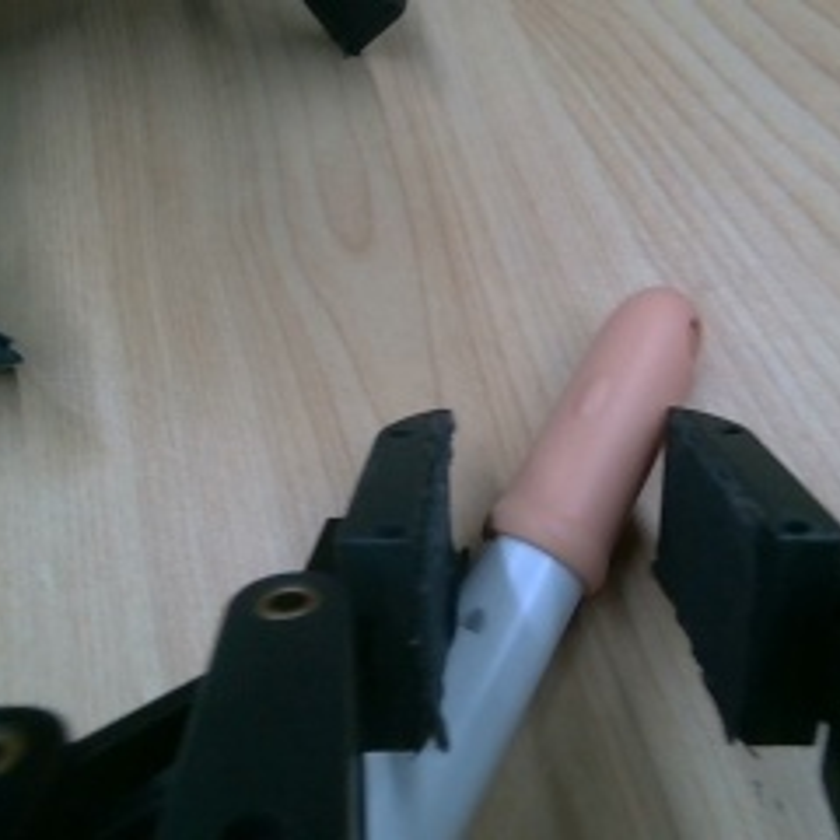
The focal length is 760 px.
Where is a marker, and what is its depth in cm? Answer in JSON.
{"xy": [603, 421], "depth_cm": 9.4}
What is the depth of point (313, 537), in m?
0.111
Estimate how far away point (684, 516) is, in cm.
8.4
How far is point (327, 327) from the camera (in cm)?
12.8
